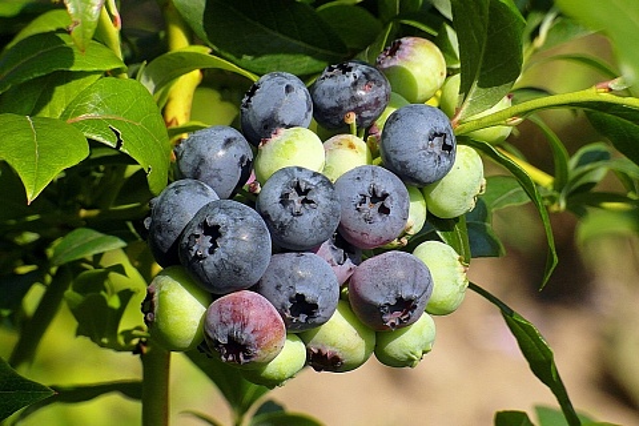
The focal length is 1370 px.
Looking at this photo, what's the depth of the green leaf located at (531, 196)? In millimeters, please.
252 millimeters
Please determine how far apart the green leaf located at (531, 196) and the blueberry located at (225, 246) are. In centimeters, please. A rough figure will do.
6 centimeters
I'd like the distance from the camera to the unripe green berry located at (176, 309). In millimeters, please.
231 millimeters
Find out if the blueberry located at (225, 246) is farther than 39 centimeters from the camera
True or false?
false
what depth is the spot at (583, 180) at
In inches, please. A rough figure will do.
13 inches
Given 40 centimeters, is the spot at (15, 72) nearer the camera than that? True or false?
true
